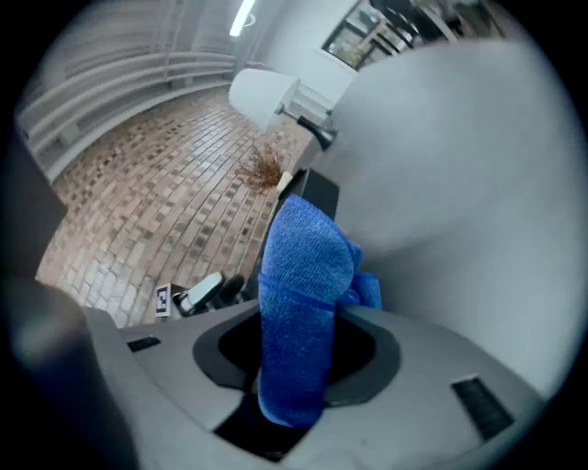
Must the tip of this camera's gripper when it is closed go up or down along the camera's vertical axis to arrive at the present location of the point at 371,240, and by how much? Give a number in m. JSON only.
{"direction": "up", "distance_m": 0.044}

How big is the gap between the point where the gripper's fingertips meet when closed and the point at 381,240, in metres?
0.115

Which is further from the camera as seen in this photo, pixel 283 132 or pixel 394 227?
pixel 283 132

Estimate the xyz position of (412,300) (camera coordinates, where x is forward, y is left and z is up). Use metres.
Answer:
(0.085, -0.095, -0.055)

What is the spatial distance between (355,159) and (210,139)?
3.796 feet

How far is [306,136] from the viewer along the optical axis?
1703mm

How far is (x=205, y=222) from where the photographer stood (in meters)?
0.629

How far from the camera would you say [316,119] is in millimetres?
2385

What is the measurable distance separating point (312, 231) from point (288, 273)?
0.097 ft

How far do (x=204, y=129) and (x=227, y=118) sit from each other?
1.193 ft

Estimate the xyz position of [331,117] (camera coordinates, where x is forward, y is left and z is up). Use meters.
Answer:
(0.584, -0.189, 0.596)

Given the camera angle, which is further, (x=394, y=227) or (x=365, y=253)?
(x=365, y=253)

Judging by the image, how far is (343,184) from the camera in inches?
10.13

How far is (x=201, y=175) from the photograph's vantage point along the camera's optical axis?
2.356 ft

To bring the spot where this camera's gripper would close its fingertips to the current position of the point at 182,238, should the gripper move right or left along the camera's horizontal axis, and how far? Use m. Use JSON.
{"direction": "left", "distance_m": 0.516}

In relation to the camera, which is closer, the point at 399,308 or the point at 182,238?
the point at 399,308

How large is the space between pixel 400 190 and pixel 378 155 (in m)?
0.091

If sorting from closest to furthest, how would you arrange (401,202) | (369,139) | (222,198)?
(401,202) → (369,139) → (222,198)

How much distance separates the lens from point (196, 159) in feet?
2.431

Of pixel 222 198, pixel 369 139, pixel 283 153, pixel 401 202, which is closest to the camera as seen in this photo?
pixel 401 202

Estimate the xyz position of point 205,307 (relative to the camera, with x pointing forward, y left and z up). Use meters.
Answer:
(0.226, 0.176, -0.148)

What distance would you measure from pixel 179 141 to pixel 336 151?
1.116m

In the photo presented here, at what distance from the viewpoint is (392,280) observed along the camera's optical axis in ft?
0.356

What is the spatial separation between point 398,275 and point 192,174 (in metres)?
0.997

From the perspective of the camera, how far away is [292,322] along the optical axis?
7.7cm

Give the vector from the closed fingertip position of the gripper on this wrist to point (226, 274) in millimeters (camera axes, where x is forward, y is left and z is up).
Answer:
(480, 307, -137)

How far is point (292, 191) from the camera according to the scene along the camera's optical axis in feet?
0.957
